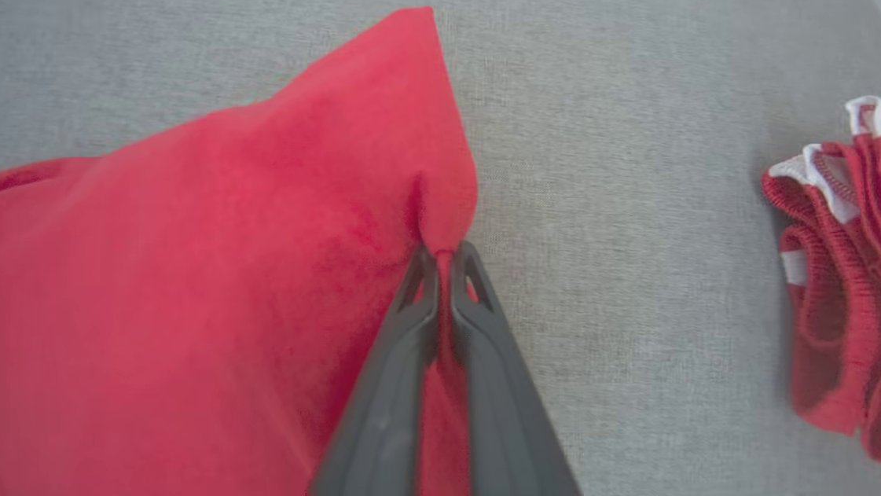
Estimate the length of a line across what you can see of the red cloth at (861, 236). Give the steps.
Physical size ~ 15.5 cm
Opposite edges: (861, 98), (861, 442)
Size in pixels = 442 - 98 = 344 px
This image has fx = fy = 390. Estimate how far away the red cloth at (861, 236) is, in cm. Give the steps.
Depth = focal length * physical size / size in pixels = 390 * 15.5 / 344 = 17.6 cm
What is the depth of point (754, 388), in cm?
18.7
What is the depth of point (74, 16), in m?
0.192
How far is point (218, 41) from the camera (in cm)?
19.7
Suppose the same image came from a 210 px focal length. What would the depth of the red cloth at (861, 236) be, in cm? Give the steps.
Depth = focal length * physical size / size in pixels = 210 * 15.5 / 344 = 9.5 cm
